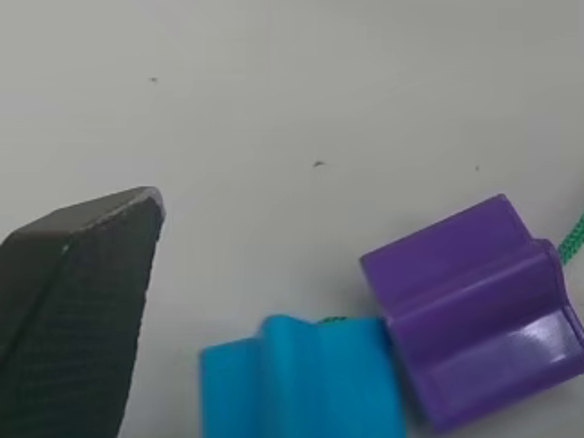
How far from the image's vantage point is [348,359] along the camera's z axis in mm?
121

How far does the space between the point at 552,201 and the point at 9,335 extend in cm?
11.0

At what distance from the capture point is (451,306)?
11.6 cm

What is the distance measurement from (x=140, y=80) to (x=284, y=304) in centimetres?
7.3

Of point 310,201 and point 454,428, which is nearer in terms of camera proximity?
point 454,428

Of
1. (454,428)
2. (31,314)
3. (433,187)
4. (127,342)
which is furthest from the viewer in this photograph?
(433,187)

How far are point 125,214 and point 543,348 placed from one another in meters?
0.069

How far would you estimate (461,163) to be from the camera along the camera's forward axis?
0.494ft

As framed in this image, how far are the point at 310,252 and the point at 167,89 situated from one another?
59 mm

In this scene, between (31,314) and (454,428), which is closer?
(31,314)

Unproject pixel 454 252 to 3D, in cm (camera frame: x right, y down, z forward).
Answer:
(2.8, 0.6, 12.2)

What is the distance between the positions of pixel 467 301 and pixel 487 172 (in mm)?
42

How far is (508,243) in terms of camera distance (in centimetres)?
11.9

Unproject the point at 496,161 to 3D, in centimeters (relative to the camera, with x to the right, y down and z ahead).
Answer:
(4.3, -1.2, 14.9)

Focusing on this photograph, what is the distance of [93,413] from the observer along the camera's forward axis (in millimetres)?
80

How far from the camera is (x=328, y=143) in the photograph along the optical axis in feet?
0.519

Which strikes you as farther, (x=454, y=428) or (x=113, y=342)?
(x=454, y=428)

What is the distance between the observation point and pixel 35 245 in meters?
0.076

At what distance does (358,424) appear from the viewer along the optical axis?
116 mm

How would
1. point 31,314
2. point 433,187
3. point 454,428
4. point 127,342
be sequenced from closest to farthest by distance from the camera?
point 31,314 < point 127,342 < point 454,428 < point 433,187

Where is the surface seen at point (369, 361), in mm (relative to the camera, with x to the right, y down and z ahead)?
(13, 23, 122)

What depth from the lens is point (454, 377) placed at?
0.118 metres

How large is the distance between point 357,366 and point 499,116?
0.219 feet
